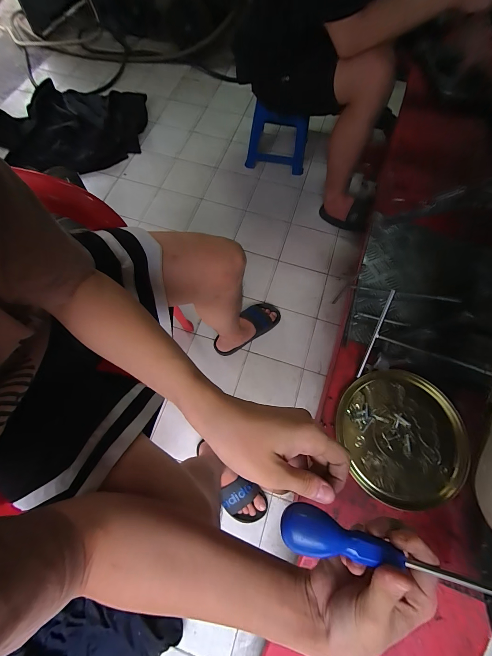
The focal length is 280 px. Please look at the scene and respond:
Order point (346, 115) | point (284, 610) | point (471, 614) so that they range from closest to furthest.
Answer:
point (284, 610), point (471, 614), point (346, 115)

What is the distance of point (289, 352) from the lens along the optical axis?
3.130ft

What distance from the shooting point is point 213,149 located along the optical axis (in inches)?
53.62

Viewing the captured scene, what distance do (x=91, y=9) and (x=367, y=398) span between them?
2.790 metres

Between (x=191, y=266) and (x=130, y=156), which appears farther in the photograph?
(x=130, y=156)

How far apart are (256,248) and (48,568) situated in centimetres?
111.6

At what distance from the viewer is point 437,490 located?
53.7 cm

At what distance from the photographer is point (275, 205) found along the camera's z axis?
4.015ft

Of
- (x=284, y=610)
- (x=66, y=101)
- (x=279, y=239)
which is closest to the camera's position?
(x=284, y=610)

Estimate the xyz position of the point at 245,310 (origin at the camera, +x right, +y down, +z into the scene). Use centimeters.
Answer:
(-0.3, -6.1, 98.0)

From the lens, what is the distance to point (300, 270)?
43.81 inches

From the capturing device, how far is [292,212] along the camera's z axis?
1212 millimetres

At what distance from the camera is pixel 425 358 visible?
630 mm

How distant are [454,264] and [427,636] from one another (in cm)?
85.0

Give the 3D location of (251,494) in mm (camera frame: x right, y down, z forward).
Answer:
(15, 461, 754)

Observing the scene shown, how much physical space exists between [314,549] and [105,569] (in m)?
0.195

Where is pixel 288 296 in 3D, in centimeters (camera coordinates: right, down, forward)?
(16.1, -11.9, 108.0)

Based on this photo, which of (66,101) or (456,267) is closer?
(456,267)

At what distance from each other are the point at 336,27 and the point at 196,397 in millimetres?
980

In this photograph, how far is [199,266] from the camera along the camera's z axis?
1.520 feet

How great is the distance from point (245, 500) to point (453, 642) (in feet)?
1.688

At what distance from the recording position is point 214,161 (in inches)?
52.25

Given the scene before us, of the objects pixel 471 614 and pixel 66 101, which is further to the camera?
pixel 66 101
